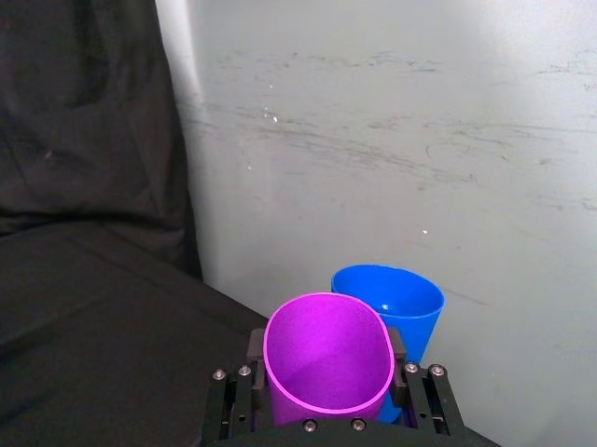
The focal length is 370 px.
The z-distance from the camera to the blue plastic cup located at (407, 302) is 31.9 cm.
